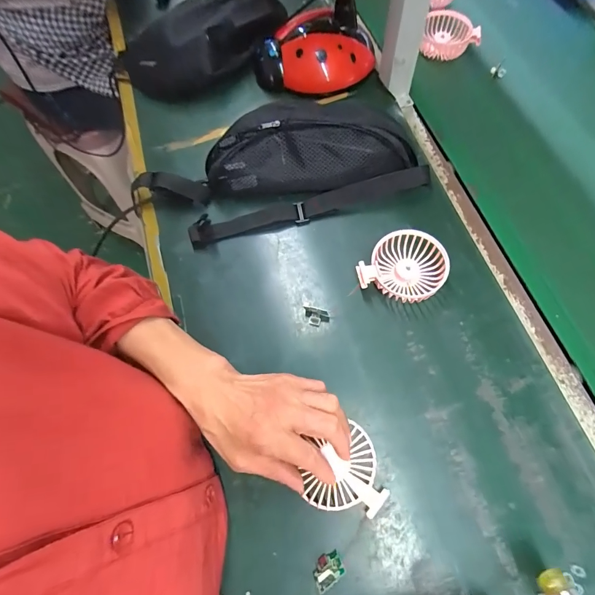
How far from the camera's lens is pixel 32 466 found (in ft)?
0.703

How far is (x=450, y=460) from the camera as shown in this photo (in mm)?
348

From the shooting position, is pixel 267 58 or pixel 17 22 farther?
pixel 17 22

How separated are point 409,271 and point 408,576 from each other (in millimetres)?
313

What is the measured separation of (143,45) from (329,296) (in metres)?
0.507

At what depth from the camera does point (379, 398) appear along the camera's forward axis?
15.13 inches

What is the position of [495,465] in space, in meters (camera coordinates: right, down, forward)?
(0.203, 0.171, 0.341)

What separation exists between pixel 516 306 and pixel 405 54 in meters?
0.380

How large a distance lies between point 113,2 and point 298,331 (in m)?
0.764

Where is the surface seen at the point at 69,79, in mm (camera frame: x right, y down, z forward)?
(-479, -461, 789)

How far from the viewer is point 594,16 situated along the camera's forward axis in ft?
1.958

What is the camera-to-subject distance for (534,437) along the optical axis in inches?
13.56

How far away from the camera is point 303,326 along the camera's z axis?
0.424 m

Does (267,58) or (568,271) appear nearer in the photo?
(568,271)

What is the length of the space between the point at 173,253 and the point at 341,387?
29.6 cm

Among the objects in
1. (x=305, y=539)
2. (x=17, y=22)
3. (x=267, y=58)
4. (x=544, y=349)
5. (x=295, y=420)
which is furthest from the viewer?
(x=17, y=22)

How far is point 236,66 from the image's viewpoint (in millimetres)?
582

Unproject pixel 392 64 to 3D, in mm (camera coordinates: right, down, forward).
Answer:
(140, -338, 507)

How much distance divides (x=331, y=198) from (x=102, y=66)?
0.659m

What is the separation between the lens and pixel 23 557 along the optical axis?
18.5cm

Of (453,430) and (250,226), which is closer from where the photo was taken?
(453,430)

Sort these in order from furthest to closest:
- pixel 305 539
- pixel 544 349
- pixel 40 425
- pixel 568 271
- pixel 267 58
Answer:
pixel 267 58 > pixel 568 271 > pixel 544 349 > pixel 305 539 > pixel 40 425

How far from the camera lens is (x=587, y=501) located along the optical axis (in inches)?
12.46
